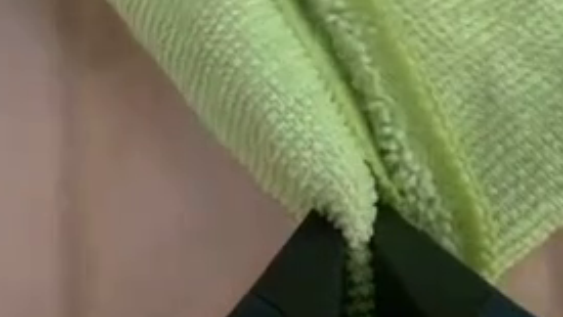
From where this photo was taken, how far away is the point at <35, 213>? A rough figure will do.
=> 15 centimetres, roughly.
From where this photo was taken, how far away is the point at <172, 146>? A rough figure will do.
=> 15 centimetres, roughly.
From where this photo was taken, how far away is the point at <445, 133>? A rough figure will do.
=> 12 centimetres, roughly.
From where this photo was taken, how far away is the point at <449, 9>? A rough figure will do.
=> 12 centimetres, roughly.
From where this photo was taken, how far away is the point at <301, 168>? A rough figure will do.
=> 11 centimetres, roughly.
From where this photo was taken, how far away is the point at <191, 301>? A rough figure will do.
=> 14 centimetres, roughly.
